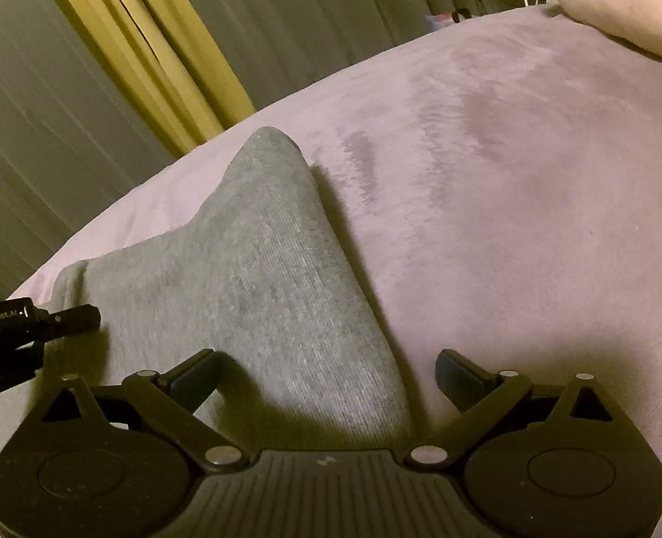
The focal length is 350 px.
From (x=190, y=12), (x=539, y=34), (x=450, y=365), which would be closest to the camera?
(x=450, y=365)

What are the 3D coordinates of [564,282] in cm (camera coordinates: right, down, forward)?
(10.8, 0.6, 13.3)

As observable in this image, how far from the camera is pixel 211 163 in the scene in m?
0.349

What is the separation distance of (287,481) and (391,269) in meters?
0.137

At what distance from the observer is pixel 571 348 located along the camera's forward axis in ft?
0.385

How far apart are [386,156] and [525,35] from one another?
0.263m

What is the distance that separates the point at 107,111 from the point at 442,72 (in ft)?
3.347

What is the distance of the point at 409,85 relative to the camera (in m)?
0.280

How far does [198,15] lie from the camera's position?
744 mm

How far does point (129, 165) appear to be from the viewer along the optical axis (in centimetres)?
97.7

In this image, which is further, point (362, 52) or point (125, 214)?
point (362, 52)

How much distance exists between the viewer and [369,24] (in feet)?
2.954

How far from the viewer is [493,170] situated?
18.7 cm

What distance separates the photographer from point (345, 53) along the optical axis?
0.952 meters

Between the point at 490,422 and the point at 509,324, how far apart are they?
0.272ft

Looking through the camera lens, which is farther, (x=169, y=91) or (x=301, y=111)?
(x=169, y=91)

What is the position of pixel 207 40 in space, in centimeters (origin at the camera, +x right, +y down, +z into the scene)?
(-35.8, -67.2, 80.5)

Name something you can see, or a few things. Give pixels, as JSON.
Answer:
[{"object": "pants", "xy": [251, 282]}]
